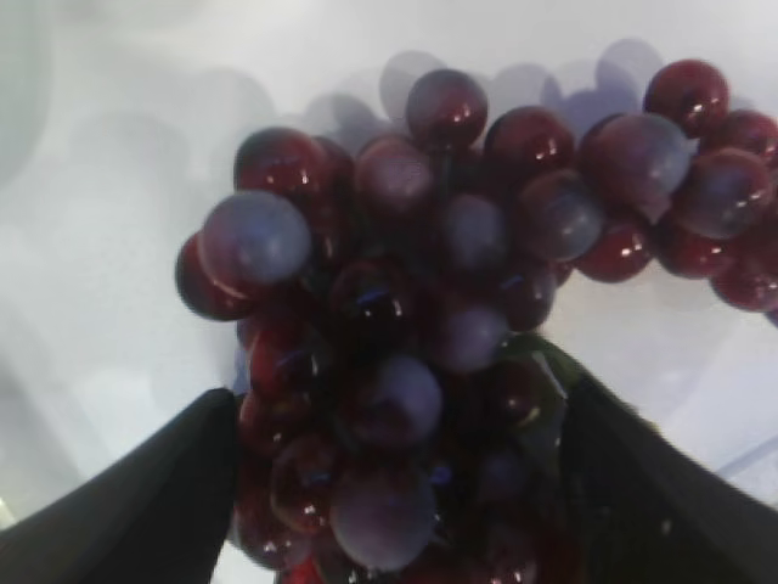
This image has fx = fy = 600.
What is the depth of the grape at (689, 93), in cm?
12.9
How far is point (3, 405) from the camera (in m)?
0.15
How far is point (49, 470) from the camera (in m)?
0.16
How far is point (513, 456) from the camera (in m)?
0.12
